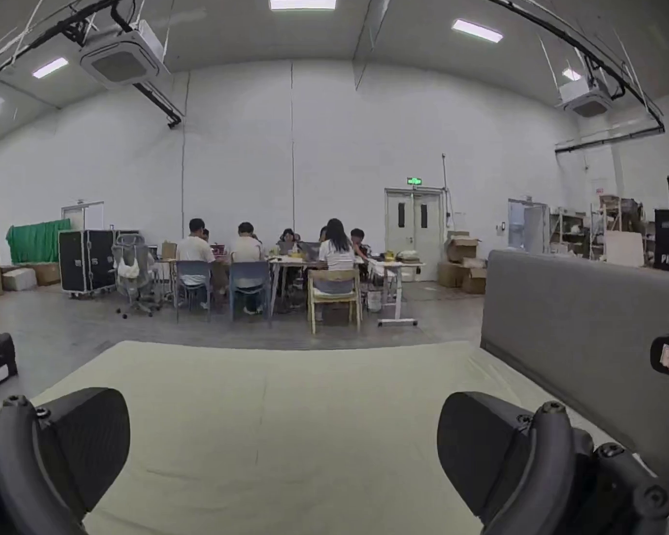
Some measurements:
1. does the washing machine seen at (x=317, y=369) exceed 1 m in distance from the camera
No washing machine in this image.
2. Which is nearer to the camera, would you say: the sheet seen at (x=273, y=417) or pixel (x=282, y=305)?
sheet seen at (x=273, y=417)
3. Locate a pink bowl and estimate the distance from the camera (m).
Not in the image.
